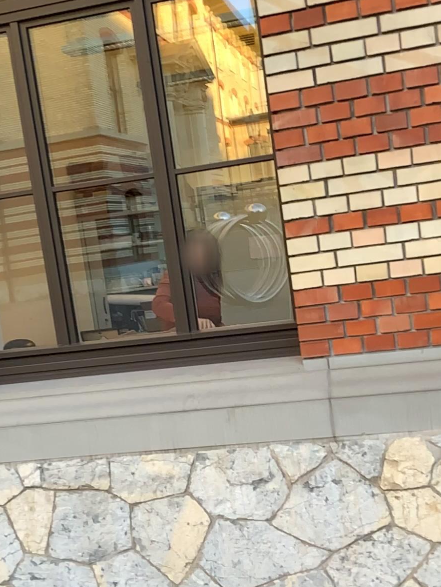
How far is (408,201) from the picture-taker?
3033 millimetres

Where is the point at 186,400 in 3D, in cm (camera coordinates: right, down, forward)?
(-14, 44, 327)

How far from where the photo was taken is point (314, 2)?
9.97 feet

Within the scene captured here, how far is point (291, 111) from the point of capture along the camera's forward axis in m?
3.10

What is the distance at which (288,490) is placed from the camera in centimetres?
316

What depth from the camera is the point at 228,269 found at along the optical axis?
4.23 meters

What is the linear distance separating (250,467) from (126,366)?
2.35ft

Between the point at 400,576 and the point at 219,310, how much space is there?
1.72 meters

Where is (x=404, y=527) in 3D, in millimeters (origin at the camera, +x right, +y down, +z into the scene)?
(719, 918, 3059)

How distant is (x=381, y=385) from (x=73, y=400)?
1304 millimetres

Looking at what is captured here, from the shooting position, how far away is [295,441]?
313 cm

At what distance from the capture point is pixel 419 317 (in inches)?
121

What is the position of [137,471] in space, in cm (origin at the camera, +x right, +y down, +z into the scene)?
(-34, 74, 330)

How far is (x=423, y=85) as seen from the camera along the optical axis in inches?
117

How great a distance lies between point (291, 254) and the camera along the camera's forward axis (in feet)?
10.4
